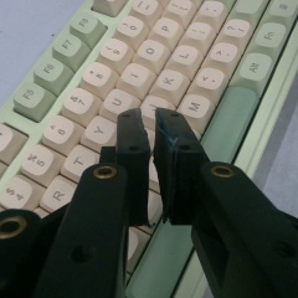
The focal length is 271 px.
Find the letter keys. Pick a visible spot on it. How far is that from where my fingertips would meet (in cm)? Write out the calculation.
Where the fingertips would meet: pixel (146, 137), depth ≈ 10.8 cm
Letter keys: pixel (119, 81), depth ≈ 14.9 cm
Forward = object depth − fingertip depth = 14.9 − 10.8 = 4.1 cm
Right of the fingertips ≈ -1.3 cm
Down from the fingertips ≈ -3.3 cm
Total distance = √(forward² + right² + down²) = √(4.1² + (-1.3)² + (-3.3)²) = 5.4 cm
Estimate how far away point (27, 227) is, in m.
0.06
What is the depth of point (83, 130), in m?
0.14
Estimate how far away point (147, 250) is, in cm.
11.8
